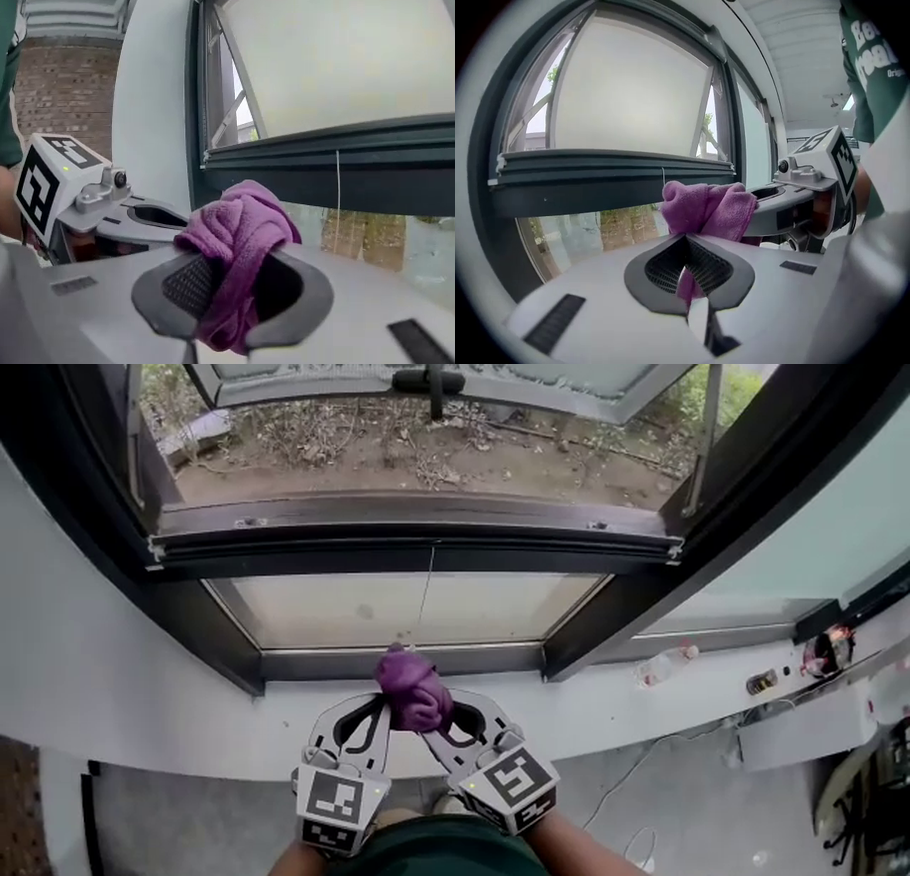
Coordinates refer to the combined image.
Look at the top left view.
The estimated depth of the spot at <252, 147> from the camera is 35.1 centimeters.
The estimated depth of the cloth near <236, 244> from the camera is 8.6 centimeters.
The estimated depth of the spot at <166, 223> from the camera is 16.5 centimeters.
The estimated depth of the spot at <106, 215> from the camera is 11.7 centimeters.
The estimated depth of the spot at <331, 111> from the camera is 36.5 centimeters.
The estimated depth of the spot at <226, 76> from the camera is 52.9 centimeters.
